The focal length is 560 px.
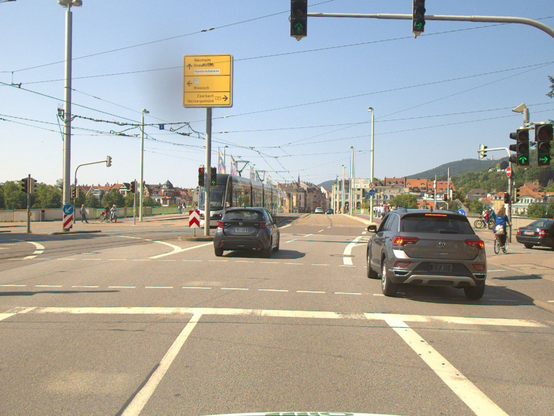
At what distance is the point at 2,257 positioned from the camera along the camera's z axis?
55.1 feet

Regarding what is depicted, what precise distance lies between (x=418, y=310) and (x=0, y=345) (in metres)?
5.79

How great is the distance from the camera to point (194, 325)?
720 centimetres

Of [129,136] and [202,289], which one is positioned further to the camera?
[129,136]

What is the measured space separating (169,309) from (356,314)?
2.76m

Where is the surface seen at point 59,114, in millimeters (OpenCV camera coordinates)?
(-12608, -5127, 32367)

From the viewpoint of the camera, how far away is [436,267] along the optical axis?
9324 millimetres

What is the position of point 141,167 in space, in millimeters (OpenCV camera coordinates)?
(-13622, -3882, 56193)

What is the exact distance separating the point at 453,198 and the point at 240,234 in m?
32.3

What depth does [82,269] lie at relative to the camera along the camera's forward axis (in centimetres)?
1336

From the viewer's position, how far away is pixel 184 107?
85.0 ft

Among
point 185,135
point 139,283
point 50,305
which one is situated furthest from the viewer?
point 185,135

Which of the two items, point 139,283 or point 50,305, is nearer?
point 50,305

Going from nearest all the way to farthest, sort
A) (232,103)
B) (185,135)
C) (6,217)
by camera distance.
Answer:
(232,103) < (185,135) < (6,217)

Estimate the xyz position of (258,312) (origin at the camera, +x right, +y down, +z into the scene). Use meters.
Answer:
(-0.27, 1.45, 8.11)

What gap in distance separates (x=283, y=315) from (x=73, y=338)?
2866 millimetres

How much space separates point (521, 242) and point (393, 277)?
20.6m

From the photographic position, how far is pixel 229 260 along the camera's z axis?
15.6 m

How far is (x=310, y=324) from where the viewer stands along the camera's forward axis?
289 inches

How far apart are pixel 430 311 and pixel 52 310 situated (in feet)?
19.0

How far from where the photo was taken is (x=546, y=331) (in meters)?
7.34

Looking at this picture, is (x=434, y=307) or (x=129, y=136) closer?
(x=434, y=307)

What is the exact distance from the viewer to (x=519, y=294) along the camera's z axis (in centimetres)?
1089
